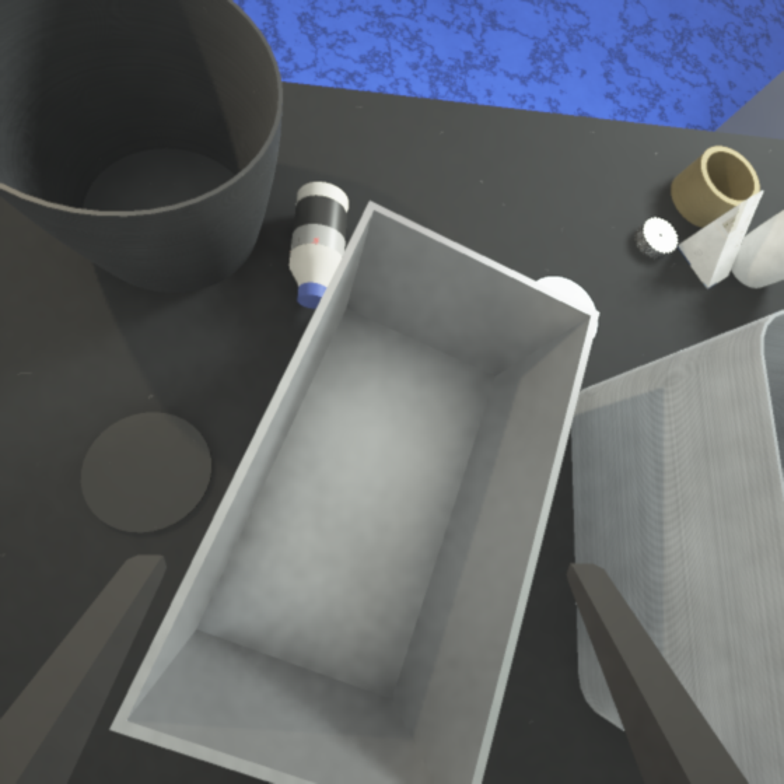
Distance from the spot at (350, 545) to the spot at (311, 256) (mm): 270 millimeters
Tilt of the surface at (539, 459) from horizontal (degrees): 90°
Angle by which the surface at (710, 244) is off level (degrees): 90°
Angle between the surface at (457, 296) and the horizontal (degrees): 90°
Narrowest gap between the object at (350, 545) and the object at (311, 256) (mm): 11 millimeters
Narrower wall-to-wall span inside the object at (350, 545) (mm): 175 millimeters
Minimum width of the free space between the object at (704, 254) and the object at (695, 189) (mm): 13 millimeters
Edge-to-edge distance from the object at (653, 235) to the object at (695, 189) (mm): 53 millimeters
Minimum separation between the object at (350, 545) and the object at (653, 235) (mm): 279 millimeters
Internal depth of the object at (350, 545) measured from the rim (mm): 161 millimeters
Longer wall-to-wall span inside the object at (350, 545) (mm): 318 millimeters
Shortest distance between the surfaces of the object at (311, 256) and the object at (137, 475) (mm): 151 millimeters
